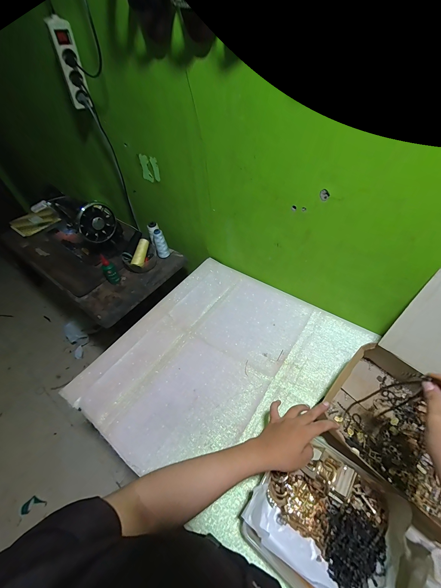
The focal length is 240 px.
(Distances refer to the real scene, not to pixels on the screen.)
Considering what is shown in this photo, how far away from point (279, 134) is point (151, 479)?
0.636 m

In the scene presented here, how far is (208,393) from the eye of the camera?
588 mm

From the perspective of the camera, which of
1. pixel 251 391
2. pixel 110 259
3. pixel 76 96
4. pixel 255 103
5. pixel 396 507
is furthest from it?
pixel 110 259

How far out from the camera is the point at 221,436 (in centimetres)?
52.4

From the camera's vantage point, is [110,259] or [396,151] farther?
[110,259]

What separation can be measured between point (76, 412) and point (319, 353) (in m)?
1.292

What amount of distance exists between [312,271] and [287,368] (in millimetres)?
266

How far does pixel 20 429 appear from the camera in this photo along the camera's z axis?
1.215 metres

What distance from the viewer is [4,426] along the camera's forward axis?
3.958 ft

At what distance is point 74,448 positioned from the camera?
1.183 metres

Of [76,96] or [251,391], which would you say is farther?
[76,96]

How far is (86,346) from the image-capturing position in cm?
151.3

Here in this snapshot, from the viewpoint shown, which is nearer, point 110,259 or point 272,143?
point 272,143

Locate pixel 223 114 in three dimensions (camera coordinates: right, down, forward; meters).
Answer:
(0.007, -0.382, 0.510)

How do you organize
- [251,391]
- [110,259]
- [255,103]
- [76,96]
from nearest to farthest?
[255,103] < [251,391] < [76,96] < [110,259]

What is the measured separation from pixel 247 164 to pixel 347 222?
0.258 metres

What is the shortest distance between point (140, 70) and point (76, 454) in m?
1.533

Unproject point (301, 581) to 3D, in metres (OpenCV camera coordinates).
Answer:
(0.128, 0.455, 0.379)

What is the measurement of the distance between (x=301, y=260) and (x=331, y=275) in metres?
0.084

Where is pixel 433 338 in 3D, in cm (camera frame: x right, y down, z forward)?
(40.8, 8.5, 46.0)

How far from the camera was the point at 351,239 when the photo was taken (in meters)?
0.535

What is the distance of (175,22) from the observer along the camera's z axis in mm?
438

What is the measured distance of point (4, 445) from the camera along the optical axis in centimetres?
116.1
